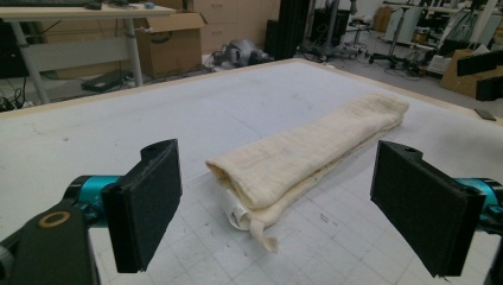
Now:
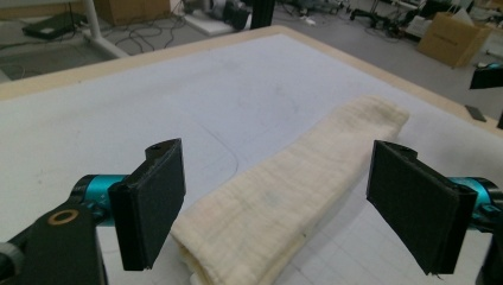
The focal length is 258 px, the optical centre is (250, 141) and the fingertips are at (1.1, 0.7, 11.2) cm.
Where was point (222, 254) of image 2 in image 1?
[249, 179]
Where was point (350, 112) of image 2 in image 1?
[356, 104]
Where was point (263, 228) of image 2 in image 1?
[281, 168]
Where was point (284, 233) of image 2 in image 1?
[297, 169]
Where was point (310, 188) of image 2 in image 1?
[318, 145]
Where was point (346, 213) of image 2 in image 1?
[352, 170]
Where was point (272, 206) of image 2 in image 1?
[288, 155]
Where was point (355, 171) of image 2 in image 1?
[357, 136]
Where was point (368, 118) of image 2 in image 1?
[372, 108]
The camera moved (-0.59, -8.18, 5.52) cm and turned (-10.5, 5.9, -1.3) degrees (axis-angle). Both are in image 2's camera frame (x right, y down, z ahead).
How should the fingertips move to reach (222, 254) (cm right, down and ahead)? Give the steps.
In image 1: (249, 179)
Lens distortion: small
Corrected for the turn = (249, 179) rotated by (10.5, -5.9, 1.3) degrees = (222, 131)
Parallax in y = 131 - 254 = -123 px
Pixels from centre = 131 - 141 = -10 px
Depth = (focal length · move down - pixels from centre · move ahead) / parallax = (258 · (-8.18) - (-10) · 5.52) / (-123) = (-2110.44 - (-55.2)) / (-123) = -2055.24 / (-123) = 16.7 cm
Right of the camera = (x - centre x) · depth / focal length = (222 - 250) · 16.7 / 258 = -1.8 cm
Down from the camera = (y - centre y) · depth / focal length = (254 - 141) · 16.7 / 258 = 7.3 cm
Offset = (right, down, depth) - fingertips = (-1.8, 7.3, 16.7) - (1.1, 0.7, 11.2) = (-2.9, 6.6, 5.5) cm
Between the fingers? no
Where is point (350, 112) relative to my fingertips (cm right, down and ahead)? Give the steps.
In image 1: (356, 104)
Lens distortion: small
Corrected for the turn = (356, 104) rotated by (10.5, -5.9, 1.3) degrees = (331, 58)
Parallax in y = 58 - 112 = -54 px
Pixels from centre = 58 - 141 = -83 px
Depth = (focal length · move down - pixels from centre · move ahead) / parallax = (258 · (-8.18) - (-83) · 5.52) / (-54) = (-2110.44 - (-458.16)) / (-54) = -1652.28 / (-54) = 30.6 cm
Right of the camera = (x - centre x) · depth / focal length = (350 - 250) · 30.6 / 258 = 11.9 cm
Down from the camera = (y - centre y) · depth / focal length = (112 - 141) · 30.6 / 258 = -3.4 cm
Offset = (right, down, depth) - fingertips = (11.9, -3.4, 30.6) - (1.1, 0.7, 11.2) = (10.8, -4.1, 19.4) cm
Between the fingers? no
